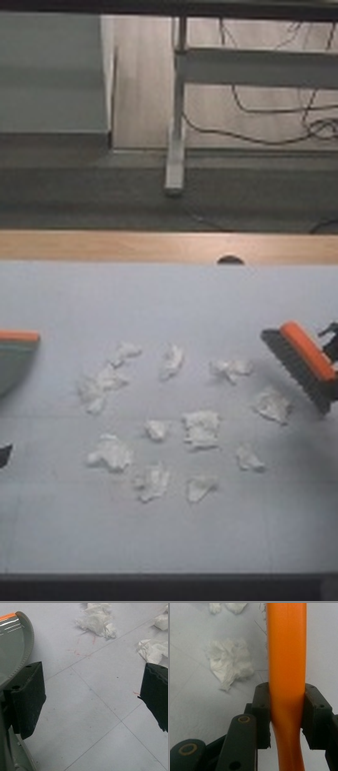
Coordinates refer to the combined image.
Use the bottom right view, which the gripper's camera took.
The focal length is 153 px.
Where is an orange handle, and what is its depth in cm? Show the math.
Location: (286, 673)
Edges: (269, 687), (304, 687)
Span in pixels = 304 - 269 = 35 px
Real span ≈ 2.1 cm
Depth = focal length × real span / span in pixels = 153 × 2.1 / 35 = 9.2 cm
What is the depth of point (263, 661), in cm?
17.9
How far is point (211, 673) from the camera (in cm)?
17.1
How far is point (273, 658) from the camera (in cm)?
8.4
